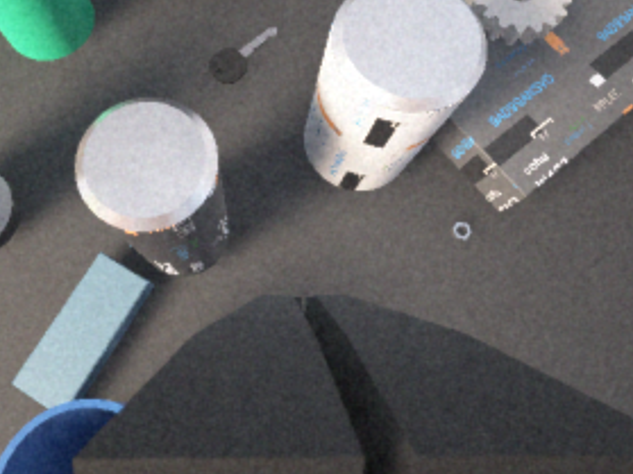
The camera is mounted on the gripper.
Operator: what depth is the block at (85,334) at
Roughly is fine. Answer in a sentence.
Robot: In camera coordinates, the block at (85,334) has a depth of 11 in.
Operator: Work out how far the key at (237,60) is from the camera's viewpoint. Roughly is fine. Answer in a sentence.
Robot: The z-distance from the camera to the key at (237,60) is 13 in.
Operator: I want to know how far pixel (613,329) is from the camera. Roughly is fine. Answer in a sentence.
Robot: Pixel (613,329) sits 13 in from the camera.
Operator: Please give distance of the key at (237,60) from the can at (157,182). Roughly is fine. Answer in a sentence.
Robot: The direct distance between the key at (237,60) and the can at (157,182) works out to 7 in.
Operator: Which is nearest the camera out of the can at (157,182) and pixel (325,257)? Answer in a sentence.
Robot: In the depth comparison of the can at (157,182) and pixel (325,257), the closer one is the can at (157,182).
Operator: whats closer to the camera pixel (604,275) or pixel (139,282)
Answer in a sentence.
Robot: Of pixel (604,275) and pixel (139,282), nearest the camera position is pixel (139,282).
